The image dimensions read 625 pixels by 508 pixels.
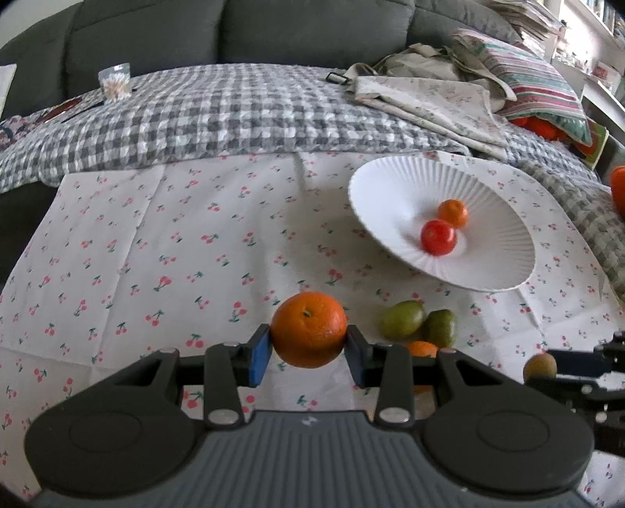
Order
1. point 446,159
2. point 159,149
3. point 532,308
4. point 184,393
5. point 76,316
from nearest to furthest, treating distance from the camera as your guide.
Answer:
point 184,393 → point 76,316 → point 532,308 → point 159,149 → point 446,159

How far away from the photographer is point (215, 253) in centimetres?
26.4

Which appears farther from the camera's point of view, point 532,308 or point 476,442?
point 532,308

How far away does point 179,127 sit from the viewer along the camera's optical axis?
35.8 centimetres

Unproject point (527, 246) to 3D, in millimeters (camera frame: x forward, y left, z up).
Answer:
(247, -234, 17)

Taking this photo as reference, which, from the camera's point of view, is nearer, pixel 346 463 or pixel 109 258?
pixel 346 463

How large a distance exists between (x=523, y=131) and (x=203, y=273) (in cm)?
75.6

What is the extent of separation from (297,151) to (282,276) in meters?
0.22

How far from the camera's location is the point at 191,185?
0.34m

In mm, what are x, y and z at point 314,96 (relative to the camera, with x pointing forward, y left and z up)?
(434, -10, 280)

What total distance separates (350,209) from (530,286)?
0.23 meters

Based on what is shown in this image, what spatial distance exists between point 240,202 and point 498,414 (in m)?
0.31

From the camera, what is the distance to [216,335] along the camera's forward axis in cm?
20.8

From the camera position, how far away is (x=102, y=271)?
0.775ft

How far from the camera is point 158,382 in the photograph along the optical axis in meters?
0.07

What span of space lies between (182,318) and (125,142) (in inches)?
12.14

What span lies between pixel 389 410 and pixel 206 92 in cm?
50.1

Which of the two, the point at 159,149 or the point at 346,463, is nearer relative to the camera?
the point at 346,463

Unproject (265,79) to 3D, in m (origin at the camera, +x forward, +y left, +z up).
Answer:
(0.517, 0.091, 0.383)

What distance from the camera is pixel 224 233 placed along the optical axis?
28.3cm

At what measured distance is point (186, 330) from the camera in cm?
20.8

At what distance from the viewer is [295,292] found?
0.24 metres

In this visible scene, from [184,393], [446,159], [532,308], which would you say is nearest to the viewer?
[184,393]
